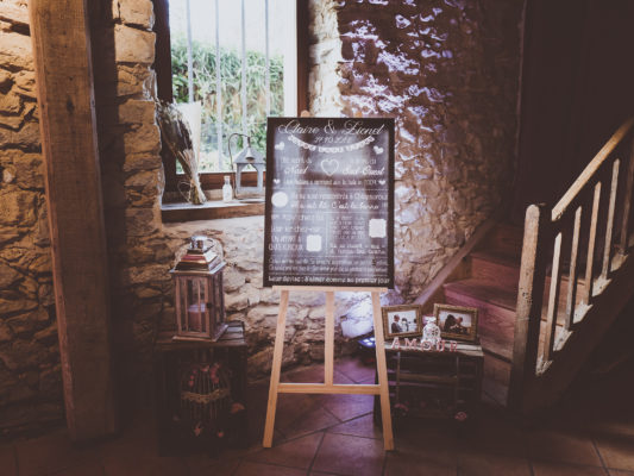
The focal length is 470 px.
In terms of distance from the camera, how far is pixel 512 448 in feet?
8.16

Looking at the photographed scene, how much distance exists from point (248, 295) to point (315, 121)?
1.25 m

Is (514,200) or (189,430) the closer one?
(189,430)

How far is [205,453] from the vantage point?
2.45m

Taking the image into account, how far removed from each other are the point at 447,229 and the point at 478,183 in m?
0.47

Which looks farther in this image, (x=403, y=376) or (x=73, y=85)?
(x=403, y=376)

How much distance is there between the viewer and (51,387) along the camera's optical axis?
2.57m

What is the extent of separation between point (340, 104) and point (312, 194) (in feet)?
3.24

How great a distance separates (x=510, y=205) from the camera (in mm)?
4056

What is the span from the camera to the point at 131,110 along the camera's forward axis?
2508 mm

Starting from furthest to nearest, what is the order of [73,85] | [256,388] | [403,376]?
[256,388] > [403,376] > [73,85]

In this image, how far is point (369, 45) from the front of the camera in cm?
318

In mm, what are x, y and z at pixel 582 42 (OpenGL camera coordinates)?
(2047, 1509, -3641)

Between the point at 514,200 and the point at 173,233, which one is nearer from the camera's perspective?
the point at 173,233

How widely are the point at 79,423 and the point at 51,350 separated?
0.41m

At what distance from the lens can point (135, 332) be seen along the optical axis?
2735 millimetres

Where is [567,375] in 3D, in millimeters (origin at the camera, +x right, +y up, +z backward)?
(1482, -811, -2787)

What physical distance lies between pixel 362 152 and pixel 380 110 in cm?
94

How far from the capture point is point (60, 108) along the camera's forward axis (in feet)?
7.08

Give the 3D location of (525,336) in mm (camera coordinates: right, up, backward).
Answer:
(1136, -535, -2576)

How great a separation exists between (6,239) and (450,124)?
2969mm

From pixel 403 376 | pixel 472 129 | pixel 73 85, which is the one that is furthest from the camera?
pixel 472 129

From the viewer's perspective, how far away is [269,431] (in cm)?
248
